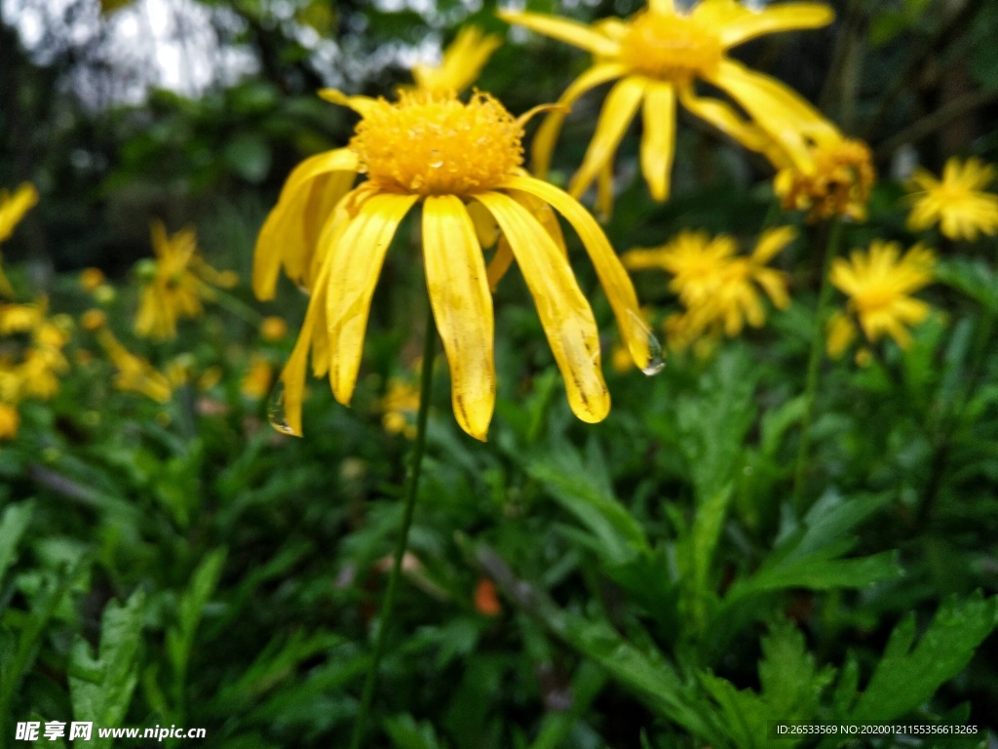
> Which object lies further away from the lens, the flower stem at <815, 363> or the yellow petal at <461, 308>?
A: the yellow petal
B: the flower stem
B
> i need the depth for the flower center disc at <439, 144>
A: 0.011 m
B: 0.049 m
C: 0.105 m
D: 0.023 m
C
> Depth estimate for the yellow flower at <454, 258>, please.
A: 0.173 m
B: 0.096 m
B
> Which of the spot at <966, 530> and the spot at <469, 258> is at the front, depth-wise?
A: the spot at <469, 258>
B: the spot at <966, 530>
A
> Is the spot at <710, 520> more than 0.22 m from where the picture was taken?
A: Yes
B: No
B
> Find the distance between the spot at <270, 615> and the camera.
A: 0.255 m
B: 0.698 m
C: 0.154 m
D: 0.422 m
C
